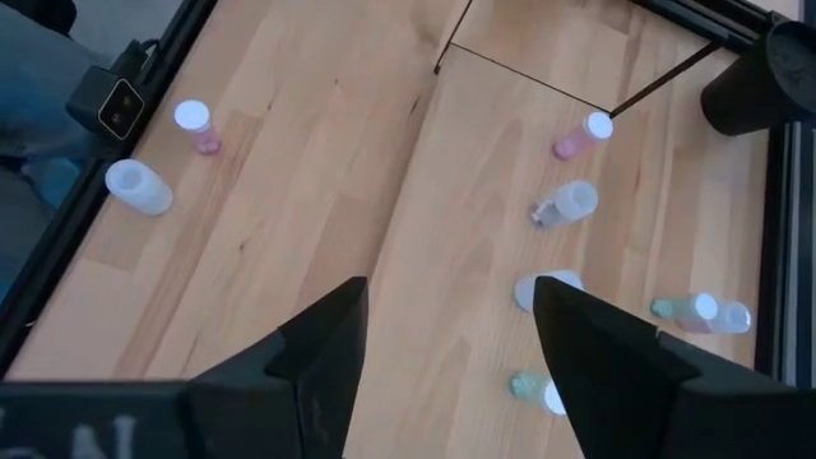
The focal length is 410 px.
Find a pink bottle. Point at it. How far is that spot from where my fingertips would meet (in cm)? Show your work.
Where the fingertips would meet: pixel (448, 297), depth: about 10.9 cm
Pink bottle: pixel (596, 128), depth: about 37.7 cm
Forward = object depth - fingertip depth = 37.7 - 10.9 = 26.8 cm
Right of the fingertips: about 16.3 cm
Down from the fingertips: about -11.0 cm
Distance = sqrt(forward^2 + right^2 + down^2) = sqrt(26.8^2 + 16.3^2 + (-11.0)^2) = 33.2 cm
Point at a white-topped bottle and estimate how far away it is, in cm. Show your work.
Location: (134, 184)
Opposite edges: (109, 166), (168, 207)
Size in pixels = sqrt((168 - 109)^2 + (207 - 166)^2) = 72 px
Real size: about 6.0 cm
Depth = focal length * real size / size in pixels = 410 * 6.0 / 72 = 34.2 cm
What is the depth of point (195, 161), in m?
0.391
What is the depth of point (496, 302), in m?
0.381
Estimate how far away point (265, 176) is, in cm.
40.2
